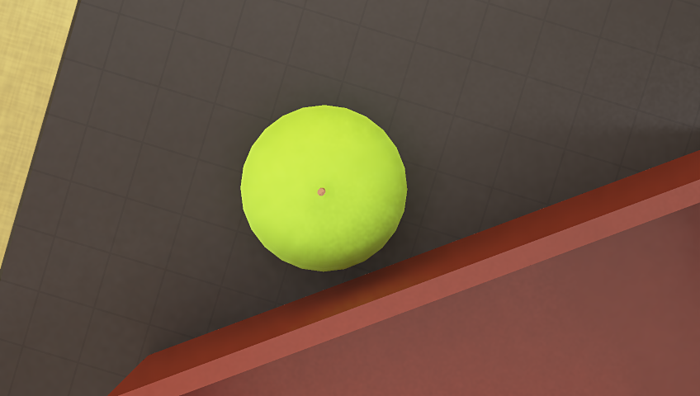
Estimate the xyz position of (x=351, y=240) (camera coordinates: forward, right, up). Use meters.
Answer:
(0.345, 0.000, -0.015)

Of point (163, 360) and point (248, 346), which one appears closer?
point (248, 346)

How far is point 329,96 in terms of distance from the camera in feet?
1.291

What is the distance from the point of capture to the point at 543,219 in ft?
1.187

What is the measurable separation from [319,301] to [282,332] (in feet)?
0.146

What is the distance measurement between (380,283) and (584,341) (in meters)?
0.095

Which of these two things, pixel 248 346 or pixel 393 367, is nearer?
pixel 248 346

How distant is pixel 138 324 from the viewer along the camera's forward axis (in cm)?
39.8

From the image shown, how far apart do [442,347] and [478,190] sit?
0.212 feet

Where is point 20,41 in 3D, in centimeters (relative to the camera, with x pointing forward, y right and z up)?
(124.3, -41.5, 19.7)

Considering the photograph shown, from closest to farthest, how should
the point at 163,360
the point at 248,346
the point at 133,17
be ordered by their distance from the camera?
the point at 248,346 → the point at 163,360 → the point at 133,17

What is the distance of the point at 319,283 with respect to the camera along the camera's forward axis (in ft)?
1.302

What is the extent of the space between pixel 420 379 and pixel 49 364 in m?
0.150

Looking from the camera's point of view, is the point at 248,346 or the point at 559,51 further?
the point at 559,51

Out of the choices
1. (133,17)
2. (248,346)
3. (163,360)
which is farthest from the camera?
(133,17)

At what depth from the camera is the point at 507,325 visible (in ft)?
1.294

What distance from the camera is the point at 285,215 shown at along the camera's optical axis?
1.122 ft

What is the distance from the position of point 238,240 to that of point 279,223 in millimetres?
56

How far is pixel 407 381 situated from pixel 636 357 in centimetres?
9.2

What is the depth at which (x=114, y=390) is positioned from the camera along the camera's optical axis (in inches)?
13.28

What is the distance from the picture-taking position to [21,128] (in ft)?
4.093

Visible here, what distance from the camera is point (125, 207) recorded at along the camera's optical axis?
0.395m

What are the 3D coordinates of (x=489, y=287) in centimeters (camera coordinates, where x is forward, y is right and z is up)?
(39.4, 5.6, -3.6)
